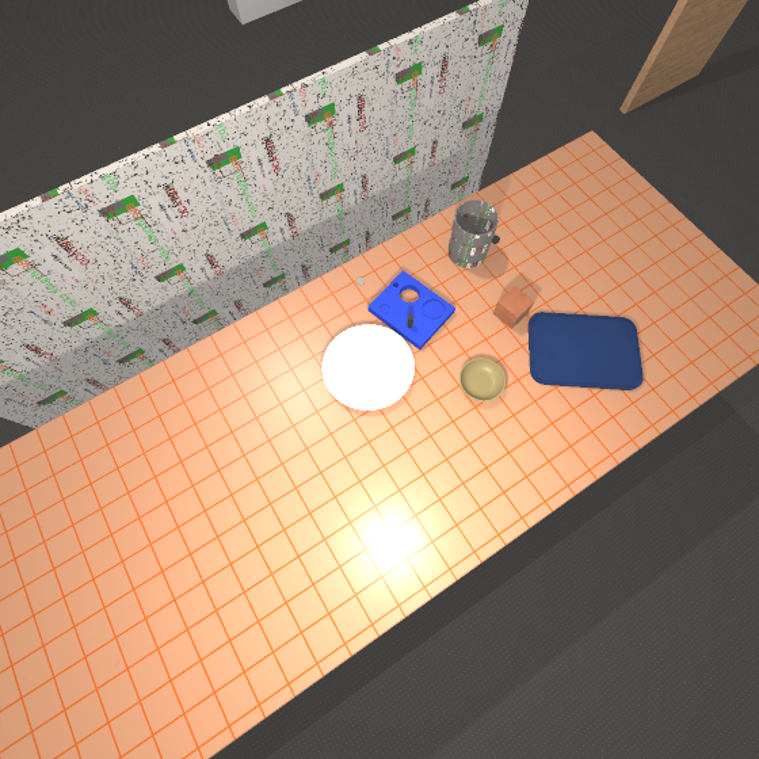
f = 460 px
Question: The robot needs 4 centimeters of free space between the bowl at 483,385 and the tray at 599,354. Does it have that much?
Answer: yes

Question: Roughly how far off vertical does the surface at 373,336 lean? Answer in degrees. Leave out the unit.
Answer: 69

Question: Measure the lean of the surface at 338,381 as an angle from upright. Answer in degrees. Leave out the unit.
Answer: 70

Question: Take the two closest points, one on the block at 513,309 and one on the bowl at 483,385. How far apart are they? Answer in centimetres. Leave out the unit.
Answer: 10

